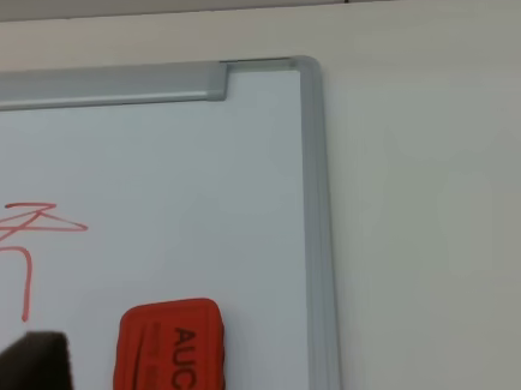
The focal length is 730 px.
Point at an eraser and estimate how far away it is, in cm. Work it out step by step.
Pixel: (169, 378)
Opposite edges: (113, 379), (223, 379)
Apparent span = 223 - 113 = 110 px
True span: about 5.9 cm
Distance from the camera = focal length * true span / apparent span = 730 * 5.9 / 110 = 39.2 cm
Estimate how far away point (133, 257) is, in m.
0.468
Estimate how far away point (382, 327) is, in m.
0.426
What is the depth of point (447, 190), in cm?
49.8
